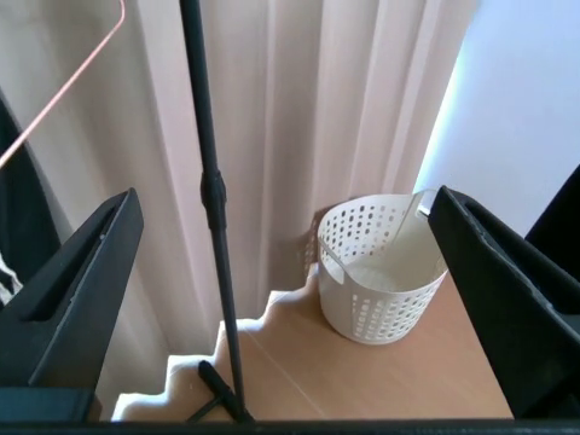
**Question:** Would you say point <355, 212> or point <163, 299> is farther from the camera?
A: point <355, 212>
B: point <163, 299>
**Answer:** A

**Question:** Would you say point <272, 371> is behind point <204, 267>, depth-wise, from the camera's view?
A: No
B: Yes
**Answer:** B

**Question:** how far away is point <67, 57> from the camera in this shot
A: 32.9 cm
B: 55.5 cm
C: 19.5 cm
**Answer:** B

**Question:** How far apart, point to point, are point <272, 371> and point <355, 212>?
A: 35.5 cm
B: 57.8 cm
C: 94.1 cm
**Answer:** B

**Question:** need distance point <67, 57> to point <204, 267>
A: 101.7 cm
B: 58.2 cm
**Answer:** B

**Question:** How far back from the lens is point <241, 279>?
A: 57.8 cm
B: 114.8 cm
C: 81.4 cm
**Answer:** B

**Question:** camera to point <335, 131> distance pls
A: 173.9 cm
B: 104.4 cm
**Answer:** B

